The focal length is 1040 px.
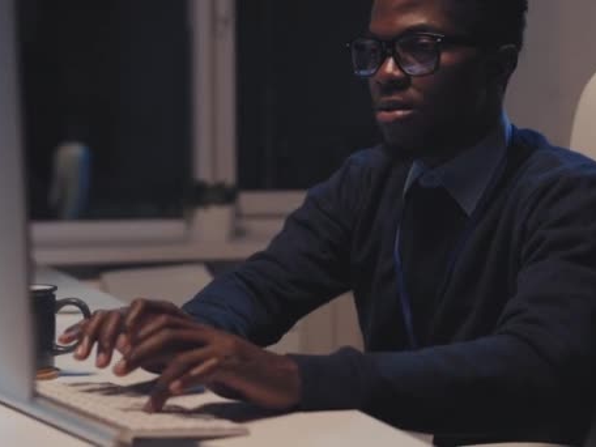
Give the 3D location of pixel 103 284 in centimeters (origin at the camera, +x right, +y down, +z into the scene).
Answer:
(-52, 16, 279)

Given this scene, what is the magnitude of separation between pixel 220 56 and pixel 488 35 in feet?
5.46

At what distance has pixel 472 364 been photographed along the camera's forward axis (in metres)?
1.06

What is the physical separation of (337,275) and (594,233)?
0.47 metres

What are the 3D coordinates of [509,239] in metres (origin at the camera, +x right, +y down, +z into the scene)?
(0.27, 0.02, 1.33)

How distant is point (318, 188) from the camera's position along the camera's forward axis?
162 centimetres

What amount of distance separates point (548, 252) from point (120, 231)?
1992 millimetres

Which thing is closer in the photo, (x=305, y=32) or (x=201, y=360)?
(x=201, y=360)

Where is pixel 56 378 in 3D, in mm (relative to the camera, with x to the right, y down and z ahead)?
(-258, 166, 1107)

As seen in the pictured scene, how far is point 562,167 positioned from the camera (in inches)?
51.3

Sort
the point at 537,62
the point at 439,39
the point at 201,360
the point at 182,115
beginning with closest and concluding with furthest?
the point at 201,360 < the point at 439,39 < the point at 537,62 < the point at 182,115

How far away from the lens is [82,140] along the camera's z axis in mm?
4561

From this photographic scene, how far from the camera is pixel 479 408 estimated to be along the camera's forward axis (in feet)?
3.52

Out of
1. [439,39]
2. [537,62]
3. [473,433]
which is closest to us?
[473,433]

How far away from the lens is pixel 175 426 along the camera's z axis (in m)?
0.84

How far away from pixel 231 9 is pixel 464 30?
67.2 inches

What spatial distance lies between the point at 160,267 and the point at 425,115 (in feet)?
5.31

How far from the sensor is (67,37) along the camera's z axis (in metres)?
3.87

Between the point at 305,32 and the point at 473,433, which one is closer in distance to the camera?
the point at 473,433

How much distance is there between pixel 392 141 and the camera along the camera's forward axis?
1.43m

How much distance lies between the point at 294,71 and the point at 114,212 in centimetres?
72

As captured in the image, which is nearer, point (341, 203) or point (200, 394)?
point (200, 394)

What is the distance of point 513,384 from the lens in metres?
1.08
